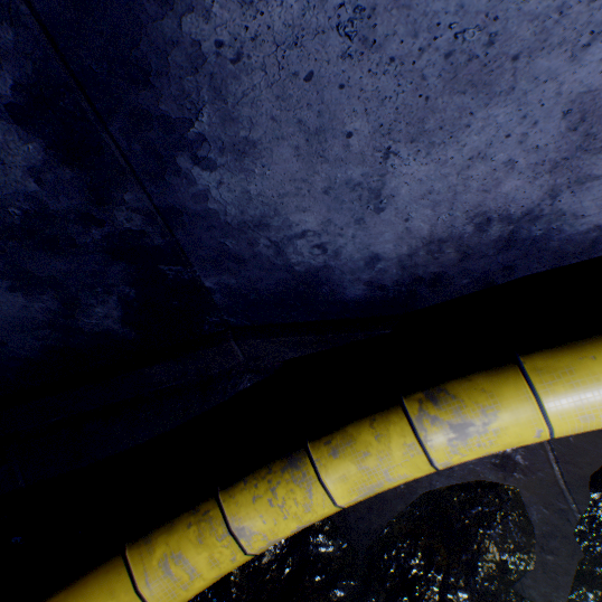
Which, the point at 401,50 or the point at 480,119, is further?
the point at 480,119

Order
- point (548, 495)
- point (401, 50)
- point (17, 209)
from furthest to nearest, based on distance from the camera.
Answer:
1. point (548, 495)
2. point (17, 209)
3. point (401, 50)

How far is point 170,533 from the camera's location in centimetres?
150

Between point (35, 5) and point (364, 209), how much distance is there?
1080 millimetres

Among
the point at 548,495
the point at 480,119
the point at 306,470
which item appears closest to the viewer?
the point at 480,119

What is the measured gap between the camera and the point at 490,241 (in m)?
1.50

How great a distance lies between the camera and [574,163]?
1222 mm

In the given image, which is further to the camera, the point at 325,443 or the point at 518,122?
the point at 325,443

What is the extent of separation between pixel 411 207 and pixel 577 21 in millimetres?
613

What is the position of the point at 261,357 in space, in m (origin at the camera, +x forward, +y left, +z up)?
(2.13, 0.24, -0.35)

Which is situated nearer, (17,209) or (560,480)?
(17,209)

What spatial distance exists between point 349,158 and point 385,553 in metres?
1.80

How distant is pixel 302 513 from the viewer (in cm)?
153

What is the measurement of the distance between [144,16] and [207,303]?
1.20 m

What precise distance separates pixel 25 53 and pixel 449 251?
154 cm

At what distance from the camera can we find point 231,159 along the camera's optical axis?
4.07 feet

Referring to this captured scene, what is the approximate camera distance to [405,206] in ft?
4.50

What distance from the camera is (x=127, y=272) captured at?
160cm

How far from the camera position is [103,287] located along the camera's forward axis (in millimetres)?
1632

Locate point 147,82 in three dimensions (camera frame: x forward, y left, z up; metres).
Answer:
(1.05, 0.44, 0.62)

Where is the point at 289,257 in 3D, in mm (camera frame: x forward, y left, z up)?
(1607, 54, 186)

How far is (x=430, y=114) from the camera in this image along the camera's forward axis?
111cm

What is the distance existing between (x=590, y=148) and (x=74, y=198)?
174 centimetres
